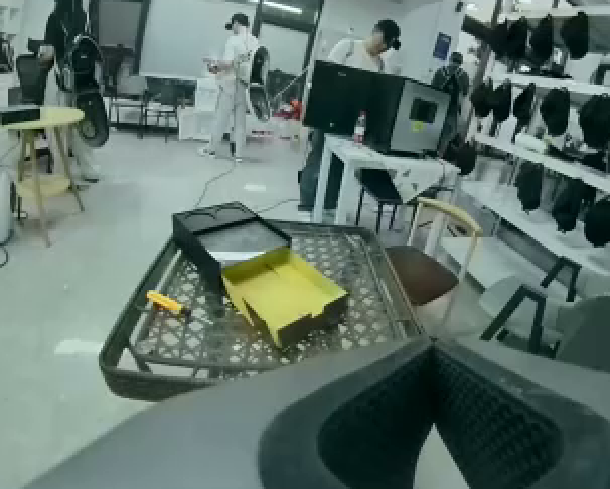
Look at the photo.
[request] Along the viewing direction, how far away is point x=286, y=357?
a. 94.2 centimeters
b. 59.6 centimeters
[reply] b
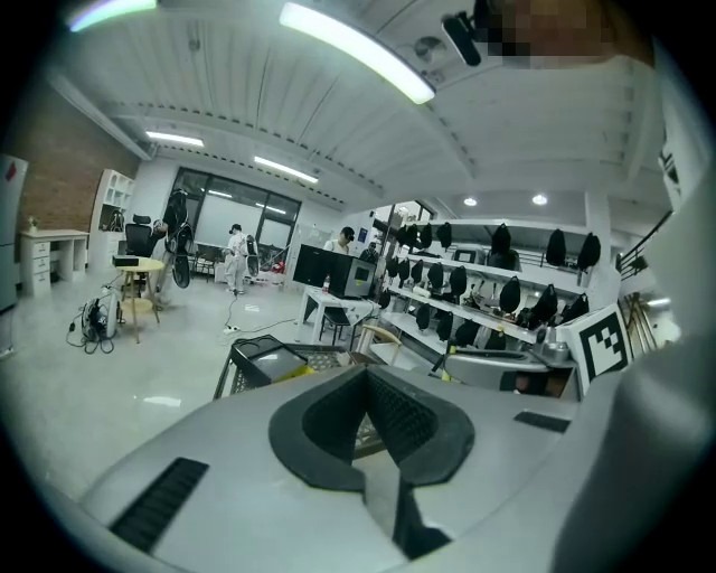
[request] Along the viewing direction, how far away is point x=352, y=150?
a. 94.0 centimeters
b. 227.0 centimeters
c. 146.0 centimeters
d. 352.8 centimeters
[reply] b
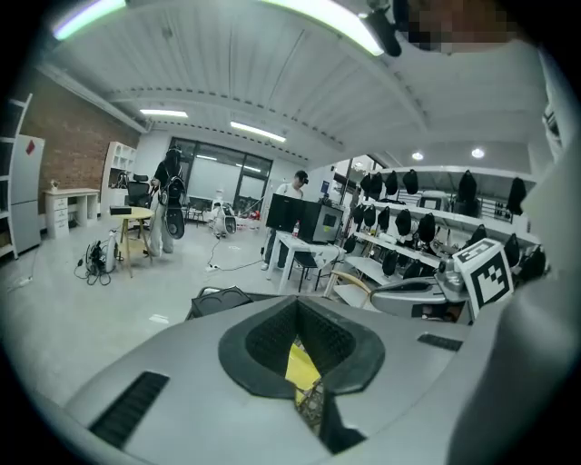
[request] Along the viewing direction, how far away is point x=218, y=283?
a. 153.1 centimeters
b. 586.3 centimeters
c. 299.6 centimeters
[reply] a
